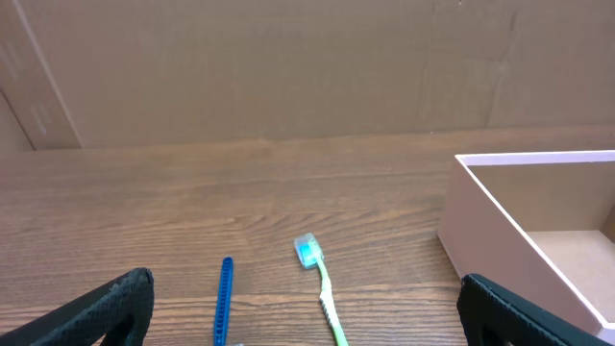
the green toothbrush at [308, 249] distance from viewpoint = 327 millimetres
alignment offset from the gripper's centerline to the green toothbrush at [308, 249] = right 1 millimetre / down 143 millimetres
